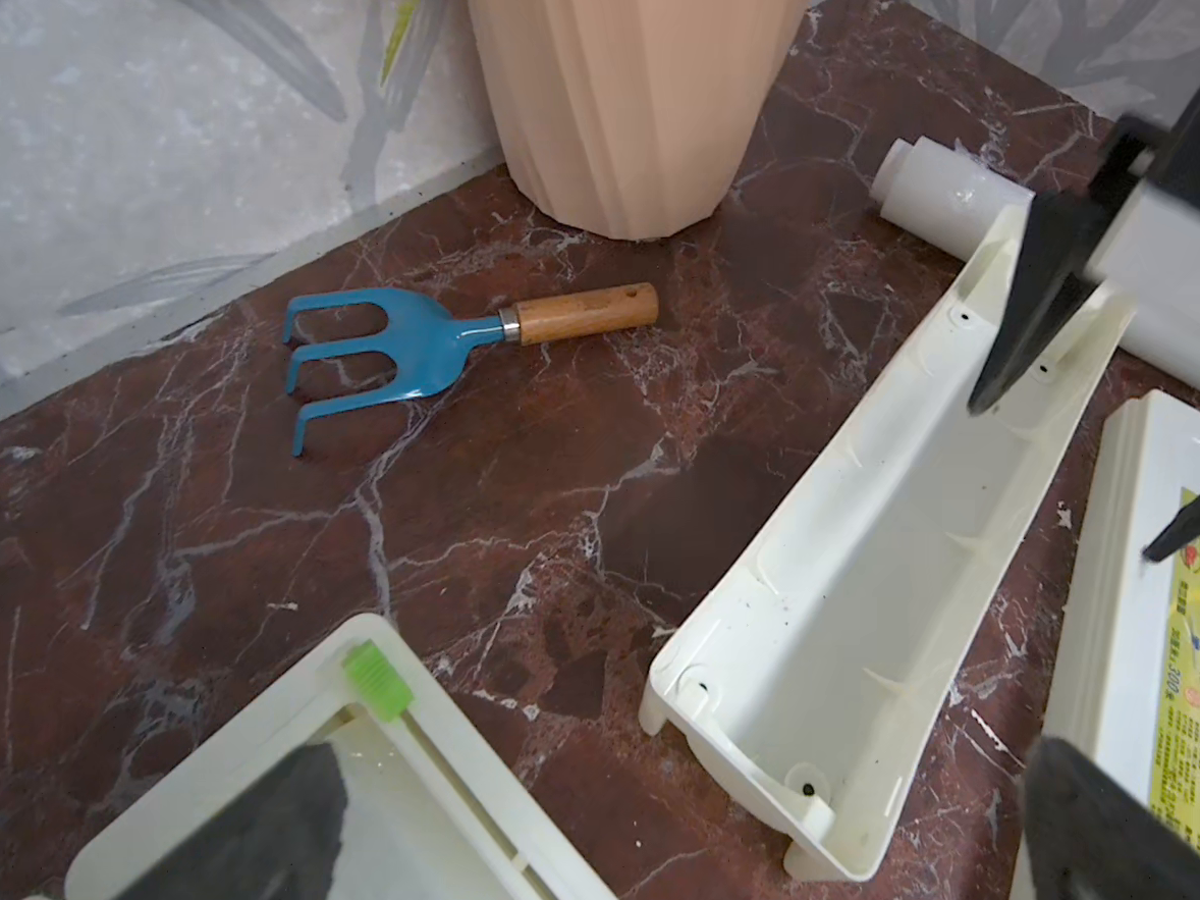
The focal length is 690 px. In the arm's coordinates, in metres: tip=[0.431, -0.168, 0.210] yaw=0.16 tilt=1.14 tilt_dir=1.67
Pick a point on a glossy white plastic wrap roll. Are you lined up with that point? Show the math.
Glossy white plastic wrap roll: pixel (935, 192)
Where the gripper would land if lowered straight down: (605, 895)
Offset right in the picture ≈ 0.188 m
Offset up in the picture ≈ 0.349 m
Picture right, in the arm's axes = (cos(yaw), sin(yaw)) = (cos(0.16), sin(0.16)) = (0.987, 0.159)
Picture up, in the arm's axes = (-sin(yaw), cos(yaw)) = (-0.159, 0.987)
Move = offset right × picture right + offset up × picture up = 0.188 × (0.987, 0.159) + 0.349 × (-0.159, 0.987) = (0.130, 0.374) m
New position = tip + move = (0.431, -0.168) + (0.130, 0.374) = (0.561, 0.206) m
Length of the move = √(0.130² + 0.374²) = 0.396 m
Lined up (within 0.02 m)? 0.396 ≥ 0.02, so no
